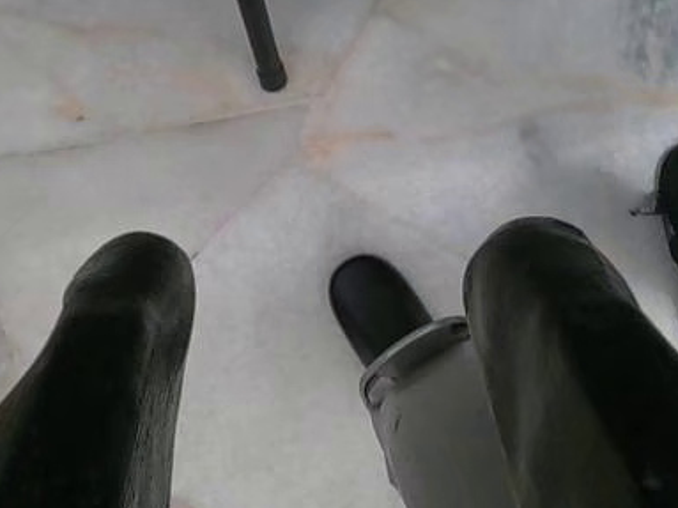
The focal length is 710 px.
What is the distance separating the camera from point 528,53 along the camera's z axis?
1.997ft

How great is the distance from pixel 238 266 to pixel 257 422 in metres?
0.14

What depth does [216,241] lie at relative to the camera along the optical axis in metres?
0.61

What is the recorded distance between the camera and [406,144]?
0.61 meters

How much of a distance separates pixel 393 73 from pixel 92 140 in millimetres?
274

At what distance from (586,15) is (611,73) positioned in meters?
0.05

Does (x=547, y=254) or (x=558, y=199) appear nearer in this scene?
(x=547, y=254)

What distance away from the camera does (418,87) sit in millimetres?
608

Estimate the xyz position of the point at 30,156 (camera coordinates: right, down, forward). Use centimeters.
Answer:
(-28.0, -8.9, 60.5)

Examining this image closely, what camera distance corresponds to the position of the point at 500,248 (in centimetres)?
10.0

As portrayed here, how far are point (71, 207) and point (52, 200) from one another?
1.9cm

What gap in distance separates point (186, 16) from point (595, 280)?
0.58 meters

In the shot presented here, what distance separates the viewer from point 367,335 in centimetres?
57.8

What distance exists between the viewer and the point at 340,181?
2.005 feet

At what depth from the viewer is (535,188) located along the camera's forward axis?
2.012 feet

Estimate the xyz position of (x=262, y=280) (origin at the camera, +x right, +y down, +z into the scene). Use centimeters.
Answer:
(-6.9, 2.3, 61.4)

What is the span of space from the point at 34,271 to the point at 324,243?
0.27 meters

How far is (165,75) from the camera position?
604 mm

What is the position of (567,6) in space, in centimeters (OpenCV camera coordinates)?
(19.4, -21.3, 60.8)

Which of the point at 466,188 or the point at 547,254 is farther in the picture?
the point at 466,188

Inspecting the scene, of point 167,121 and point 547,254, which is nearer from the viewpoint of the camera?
point 547,254
